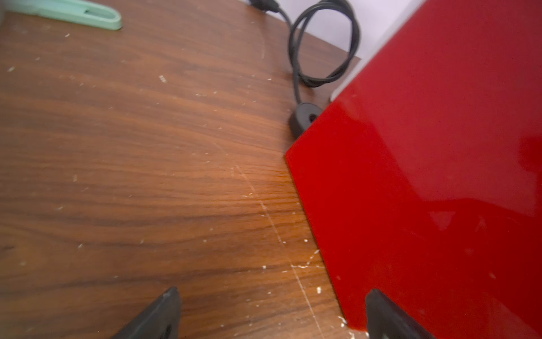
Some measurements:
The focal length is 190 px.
You're looking through the wrist camera. How would you move to aim straight at the red machine at 415,165? (Unit: mm) Format: JSON Positive means left and down. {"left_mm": -93, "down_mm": -39}
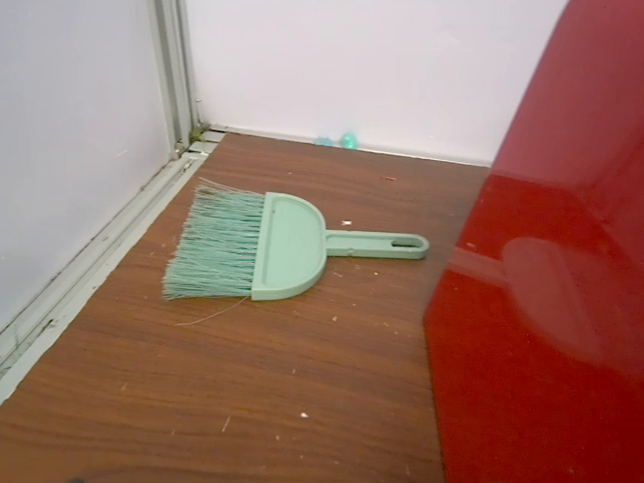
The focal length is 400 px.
You're looking through the wrist camera. How would you move to aim straight at the red coffee machine at 641,314? (Unit: mm) Format: JSON Count left and down as positive. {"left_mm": -95, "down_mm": -26}
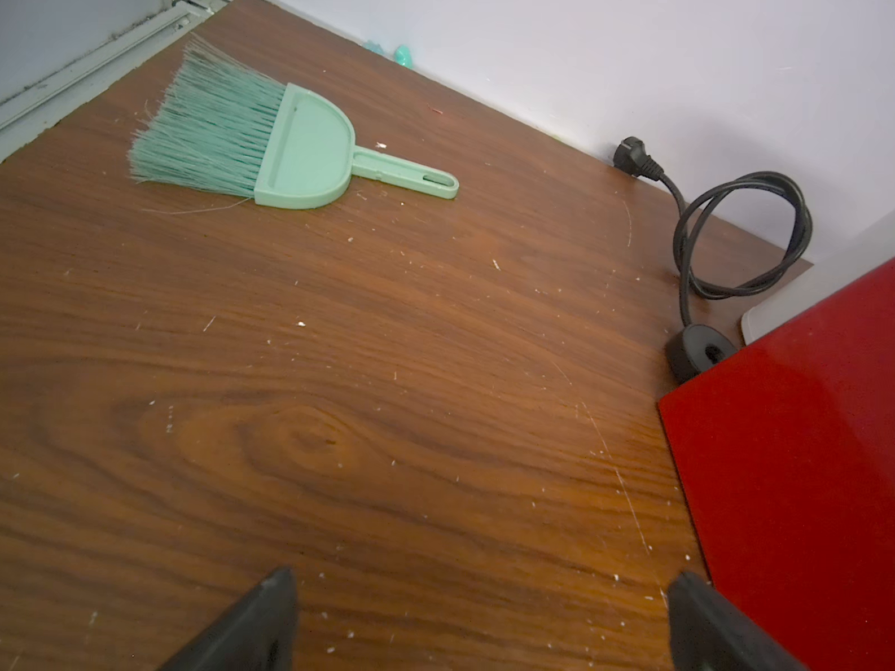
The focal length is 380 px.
You're looking through the wrist camera. How would you move to aim straight at the green brush at 246,136? (Unit: mm) Format: JSON Use signs: + is left and down. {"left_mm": 154, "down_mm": -92}
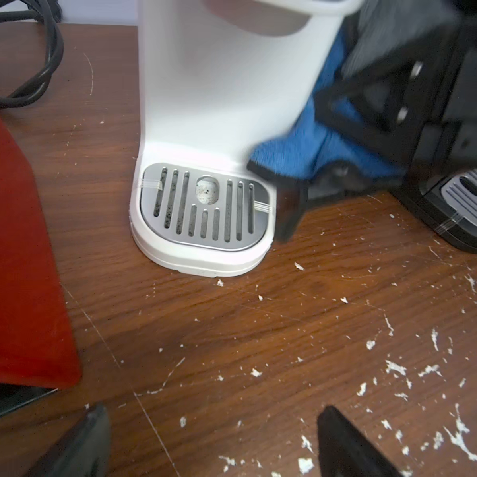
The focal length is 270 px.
You're looking through the wrist camera. How would you move to aim straight at the grey cloth at 394,22? (Unit: mm) Format: JSON Use signs: + is left and down. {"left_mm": -105, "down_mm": -128}
